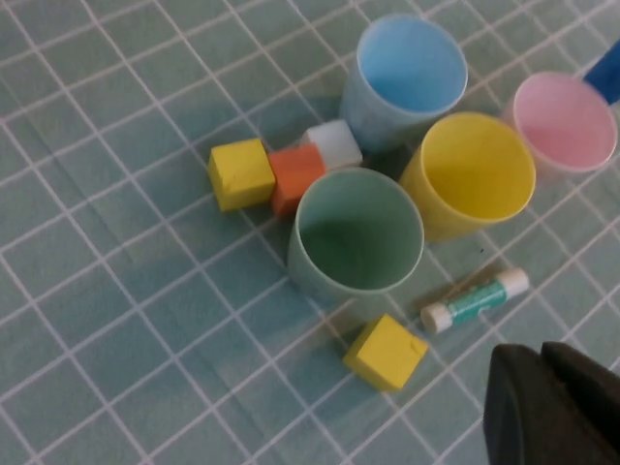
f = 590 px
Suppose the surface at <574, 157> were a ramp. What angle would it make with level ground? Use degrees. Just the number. 66
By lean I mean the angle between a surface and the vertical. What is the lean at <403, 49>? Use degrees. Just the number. 6
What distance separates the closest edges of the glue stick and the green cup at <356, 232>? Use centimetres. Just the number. 3.8
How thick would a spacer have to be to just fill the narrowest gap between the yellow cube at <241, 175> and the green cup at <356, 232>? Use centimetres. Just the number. 2.3
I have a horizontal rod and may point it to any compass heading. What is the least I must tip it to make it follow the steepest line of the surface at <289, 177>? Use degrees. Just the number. 2
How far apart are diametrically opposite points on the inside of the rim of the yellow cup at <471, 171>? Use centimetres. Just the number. 6.7
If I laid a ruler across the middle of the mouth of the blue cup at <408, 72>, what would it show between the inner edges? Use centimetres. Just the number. 6.8
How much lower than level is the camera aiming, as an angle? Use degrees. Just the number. 66
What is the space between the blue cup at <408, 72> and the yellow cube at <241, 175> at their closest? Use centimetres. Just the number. 6.3
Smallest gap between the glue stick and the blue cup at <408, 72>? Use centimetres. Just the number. 10.8
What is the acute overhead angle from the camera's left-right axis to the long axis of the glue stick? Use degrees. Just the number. 26
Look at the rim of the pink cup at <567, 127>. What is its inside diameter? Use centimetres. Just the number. 7.5
